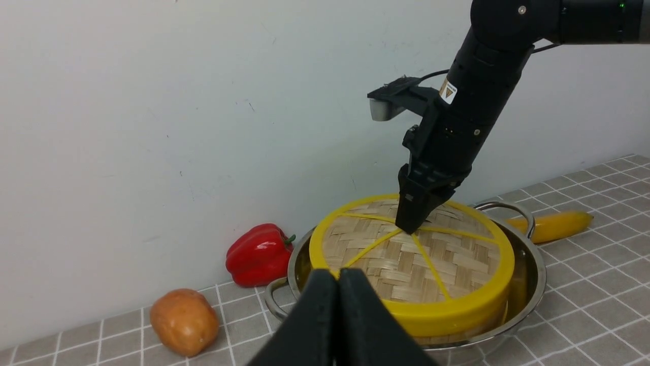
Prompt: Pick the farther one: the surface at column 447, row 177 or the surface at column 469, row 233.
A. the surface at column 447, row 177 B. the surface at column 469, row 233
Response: B

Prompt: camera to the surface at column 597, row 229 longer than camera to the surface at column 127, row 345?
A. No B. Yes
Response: B

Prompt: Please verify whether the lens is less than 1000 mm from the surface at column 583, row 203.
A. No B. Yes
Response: B

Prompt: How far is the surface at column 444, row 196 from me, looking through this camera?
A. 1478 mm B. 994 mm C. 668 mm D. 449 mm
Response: D

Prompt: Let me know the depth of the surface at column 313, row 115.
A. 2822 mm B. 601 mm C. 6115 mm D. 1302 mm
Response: B

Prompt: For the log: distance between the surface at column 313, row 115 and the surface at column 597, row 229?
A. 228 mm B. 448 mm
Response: B

